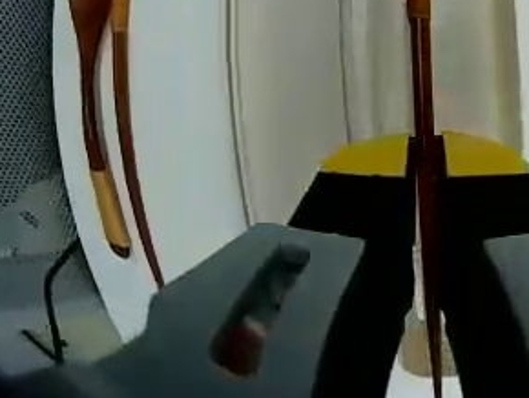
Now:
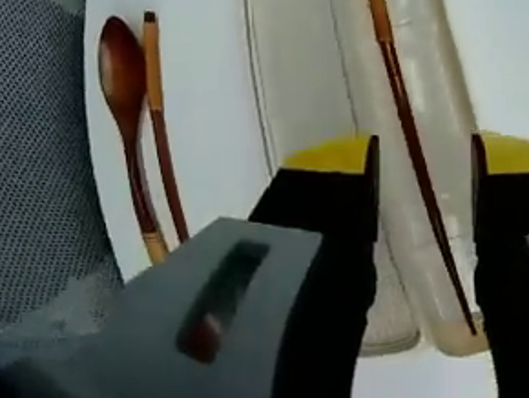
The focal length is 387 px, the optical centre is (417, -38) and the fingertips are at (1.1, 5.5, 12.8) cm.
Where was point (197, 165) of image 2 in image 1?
[154, 102]
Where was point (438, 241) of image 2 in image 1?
[419, 245]
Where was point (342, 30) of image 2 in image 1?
out of view
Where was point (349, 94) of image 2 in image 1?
[342, 52]
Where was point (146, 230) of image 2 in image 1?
[95, 167]
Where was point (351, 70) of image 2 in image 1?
[350, 27]
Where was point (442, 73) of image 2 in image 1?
[486, 52]
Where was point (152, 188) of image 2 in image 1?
[105, 120]
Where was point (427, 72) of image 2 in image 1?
[462, 43]
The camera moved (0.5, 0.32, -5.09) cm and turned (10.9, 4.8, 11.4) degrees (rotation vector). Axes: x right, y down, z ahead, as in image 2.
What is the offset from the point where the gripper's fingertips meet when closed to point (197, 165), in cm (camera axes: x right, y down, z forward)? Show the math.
Match in image 1: (154, 102)
Lens distortion: noticeable, but triangulation still works here
With the camera's turn undone = (154, 102) rotated by (-10.9, -4.8, -11.4) degrees = (117, 270)
Shift in y = 270 - 165 = 105 px
Pixels from centre = 270 - (-38) = 308 px
Depth = (focal length * move down - pixels from centre * move ahead) / shift = (387 * 0.32 - 308 * (-5.09)) / 105 = (123.84 - (-1567.72)) / 105 = 1691.56 / 105 = 16.1 cm
Right of the camera: about -11.8 cm
Down from the camera: about 10.8 cm
Offset = (right, down, depth) - fingertips = (-11.8, 10.8, 16.1) - (1.1, 5.5, 12.8) = (-12.9, 5.3, 3.3) cm
Between the fingers? no
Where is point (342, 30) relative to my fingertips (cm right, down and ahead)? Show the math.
Match in image 1: out of view, so can't triangulate
Depth by eye: about 20.1 cm
Right of the camera = (x - centre x) * depth / focal length = (342 - 417) * 20.1 / 387 = -3.9 cm
Down from the camera = (y - centre y) * depth / focal length = (30 - (-38)) * 20.1 / 387 = 3.5 cm
Offset = (right, down, depth) - fingertips = (-3.9, 3.5, 20.1) - (1.1, 5.5, 12.8) = (-5.0, -2.0, 7.3) cm
Between the fingers? no
